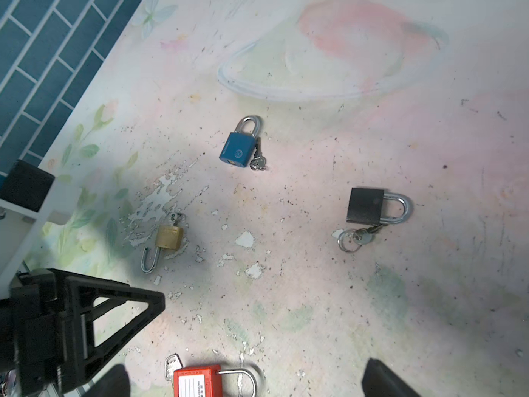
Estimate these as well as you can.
Operator: If this picture were rotated 90 degrees counterclockwise, which of the key at pixel (171, 365) or the blue padlock at pixel (237, 148) would be further left?
[A] the blue padlock
[B] the key
Robot: [A] the blue padlock
Operator: Sweeping your eyes across this photo in one direction, from which side, left or right, should you start so that the blue padlock at pixel (237, 148) is seen before the black padlock at pixel (365, 211)?
[A] left
[B] right
Robot: [A] left
Operator: Drawing a vertical divider line midway between the black padlock at pixel (365, 211) and the red padlock at pixel (196, 391), which side of it is the red padlock at pixel (196, 391) on, right or left?
[A] left
[B] right
Robot: [A] left
Operator: In pixel coordinates where y counts downward from the top row, which of the black padlock at pixel (365, 211) or the red padlock at pixel (196, 391) has the larger y value?
[A] the black padlock
[B] the red padlock
Robot: [B] the red padlock
Operator: Trimming the image upward from its lower edge, which of the red padlock at pixel (196, 391) or the black padlock at pixel (365, 211) is the first to be trimmed off?
[A] the black padlock
[B] the red padlock
Robot: [B] the red padlock
